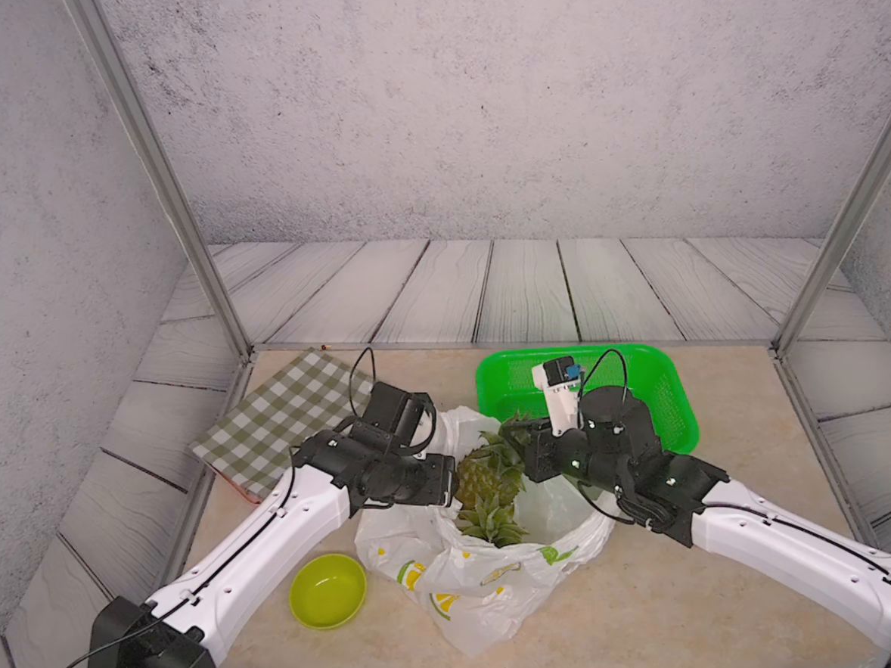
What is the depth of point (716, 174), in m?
0.982
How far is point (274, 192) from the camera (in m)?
1.003
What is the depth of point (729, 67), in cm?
85.3
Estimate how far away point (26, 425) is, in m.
0.680
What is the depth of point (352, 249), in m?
1.097
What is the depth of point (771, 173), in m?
0.980
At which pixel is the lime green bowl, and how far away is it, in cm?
(328, 592), 86.3 cm
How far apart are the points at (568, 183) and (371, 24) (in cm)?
39.4
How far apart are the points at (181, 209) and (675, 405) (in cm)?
93.2
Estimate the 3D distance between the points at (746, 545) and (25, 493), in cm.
79.7
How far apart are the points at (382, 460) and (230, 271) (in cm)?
73.4
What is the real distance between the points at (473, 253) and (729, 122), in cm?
48.3
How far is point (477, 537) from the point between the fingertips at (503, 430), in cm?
14.3
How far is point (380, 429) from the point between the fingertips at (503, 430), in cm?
20.2
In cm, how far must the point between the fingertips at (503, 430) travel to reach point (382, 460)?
22.1
